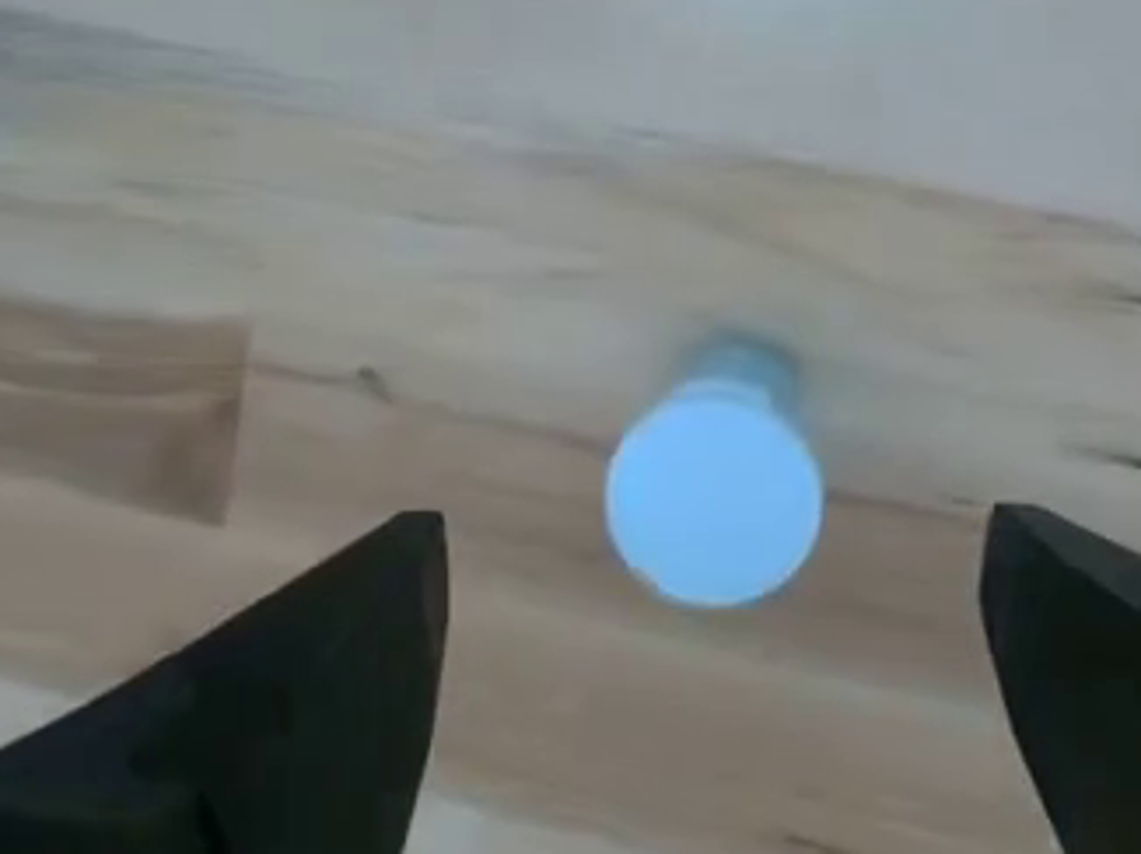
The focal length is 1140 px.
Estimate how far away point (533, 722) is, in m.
0.212
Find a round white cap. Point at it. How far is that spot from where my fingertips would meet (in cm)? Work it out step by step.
Where the fingertips would meet: pixel (730, 561), depth ≈ 10.9 cm
Round white cap: pixel (715, 498), depth ≈ 13.4 cm
Forward = object depth − fingertip depth = 13.4 − 10.9 = 2.5 cm
Right of the fingertips ≈ 0.1 cm
Down from the fingertips ≈ -0.3 cm
Straight-line distance = √(forward² + right² + down²) = √(2.5² + 0.1² + (-0.3)²) = 2.5 cm
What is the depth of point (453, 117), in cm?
19.6
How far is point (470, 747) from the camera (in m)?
0.215
